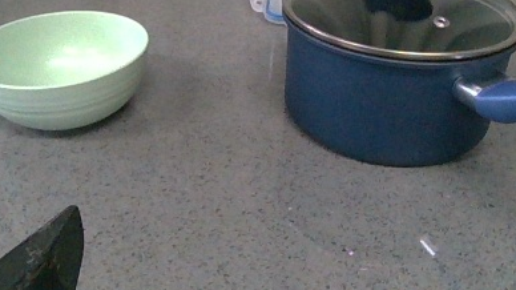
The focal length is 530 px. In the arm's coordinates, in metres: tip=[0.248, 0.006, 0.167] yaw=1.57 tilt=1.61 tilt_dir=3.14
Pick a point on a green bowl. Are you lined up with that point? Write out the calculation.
Green bowl: pixel (56, 68)
Going straight down, the gripper lands: below the image
Offset right in the image ≈ -0.177 m
Offset up in the image ≈ 0.337 m
Image right, in the arm's axes = (cos(yaw), sin(yaw)) = (cos(1.57), sin(1.57)) = (0.001, 1.000)
Image up, in the arm's axes = (-sin(yaw), cos(yaw)) = (-1.000, 0.001)
Move = offset right × image right + offset up × image up = -0.177 × (0.001, 1.000) + 0.337 × (-1.000, 0.001) = (-0.337, -0.177) m
Target = tip + move = (0.248, 0.006) + (-0.337, -0.177) = (-0.089, -0.171) m
Length of the move = √((-0.337)² + (-0.177)²) = 0.381 m
Lined up (within 0.02 m)? 0.381 ≥ 0.02, so no
